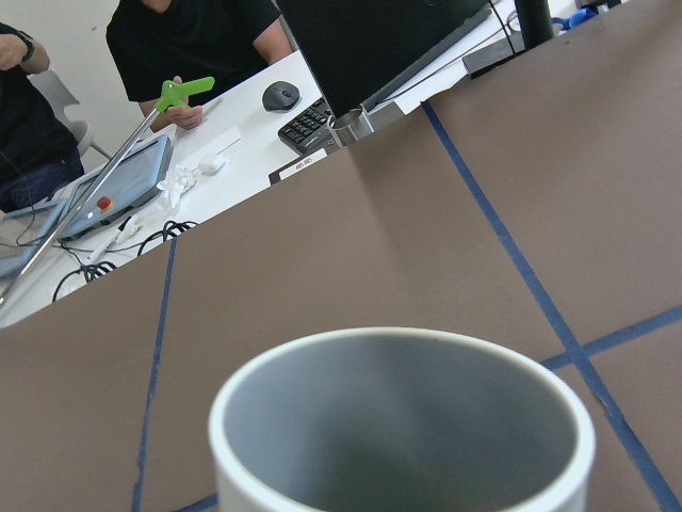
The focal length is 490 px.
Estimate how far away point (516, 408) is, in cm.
13.3
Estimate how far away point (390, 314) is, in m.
0.454
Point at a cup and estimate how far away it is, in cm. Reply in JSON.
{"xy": [370, 418], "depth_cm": 15.0}
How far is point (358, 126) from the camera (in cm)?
67.1
